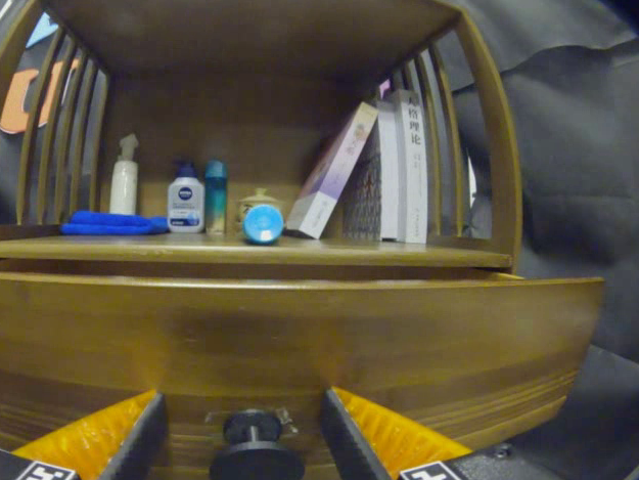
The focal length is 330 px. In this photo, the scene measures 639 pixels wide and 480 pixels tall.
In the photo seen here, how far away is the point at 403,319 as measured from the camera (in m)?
0.157

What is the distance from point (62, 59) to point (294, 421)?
0.614 m

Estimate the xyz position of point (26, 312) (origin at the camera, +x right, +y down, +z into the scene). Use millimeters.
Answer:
(-139, 38, 108)

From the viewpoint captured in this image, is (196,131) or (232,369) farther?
(196,131)

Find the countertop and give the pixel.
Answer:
[33,249]

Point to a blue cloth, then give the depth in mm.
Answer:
[115,223], 393 mm

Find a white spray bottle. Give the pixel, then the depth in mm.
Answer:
[124,175], 488 mm

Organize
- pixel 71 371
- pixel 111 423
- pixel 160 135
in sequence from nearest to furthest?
pixel 111 423 → pixel 71 371 → pixel 160 135

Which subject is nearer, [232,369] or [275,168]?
[232,369]

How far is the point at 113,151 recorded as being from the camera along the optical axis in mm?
523

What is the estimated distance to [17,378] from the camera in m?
0.105

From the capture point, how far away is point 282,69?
58.3cm

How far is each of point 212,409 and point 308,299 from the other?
80 mm

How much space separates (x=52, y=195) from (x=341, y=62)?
0.579m

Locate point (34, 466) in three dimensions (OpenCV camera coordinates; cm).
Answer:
(-7.7, 7.5, 4.2)

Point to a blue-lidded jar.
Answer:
(262, 221)

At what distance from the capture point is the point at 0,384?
101mm

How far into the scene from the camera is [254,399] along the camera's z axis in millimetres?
141

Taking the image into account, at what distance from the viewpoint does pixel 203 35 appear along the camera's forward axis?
1.408ft

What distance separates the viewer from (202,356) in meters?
0.133

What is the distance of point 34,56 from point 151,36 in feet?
2.530
